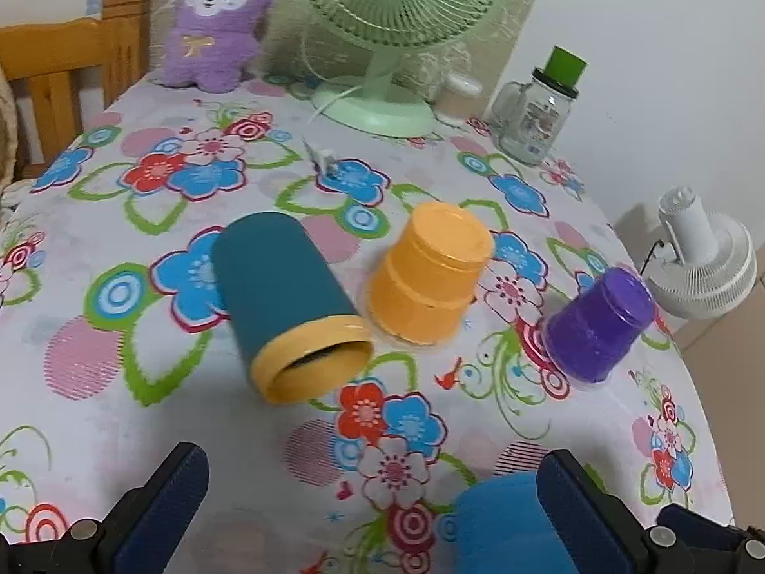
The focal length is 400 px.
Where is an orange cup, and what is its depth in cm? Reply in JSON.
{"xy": [421, 291], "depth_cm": 23.0}
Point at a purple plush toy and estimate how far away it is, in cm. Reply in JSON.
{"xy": [195, 49], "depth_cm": 37.8}
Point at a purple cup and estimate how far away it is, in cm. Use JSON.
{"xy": [596, 328], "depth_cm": 25.2}
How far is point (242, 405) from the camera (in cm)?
21.3
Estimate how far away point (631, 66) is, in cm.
48.3
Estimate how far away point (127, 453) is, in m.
0.177
